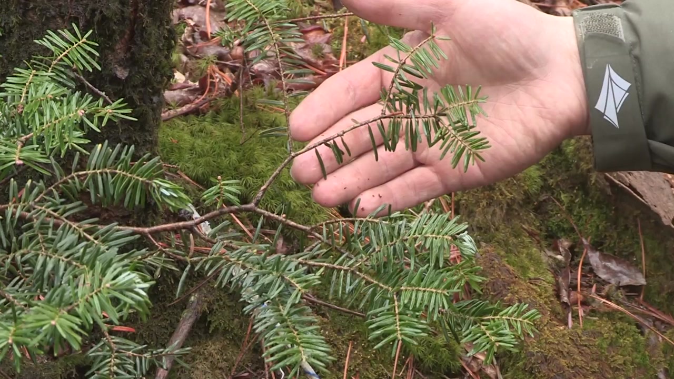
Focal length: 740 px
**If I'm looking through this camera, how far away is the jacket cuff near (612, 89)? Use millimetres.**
Around 454 mm.

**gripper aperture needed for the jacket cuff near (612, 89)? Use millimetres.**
Around 34 mm.

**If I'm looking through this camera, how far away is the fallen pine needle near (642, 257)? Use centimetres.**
Around 56.9 cm.

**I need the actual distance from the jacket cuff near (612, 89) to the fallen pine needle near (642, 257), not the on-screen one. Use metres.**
Around 0.175 m.

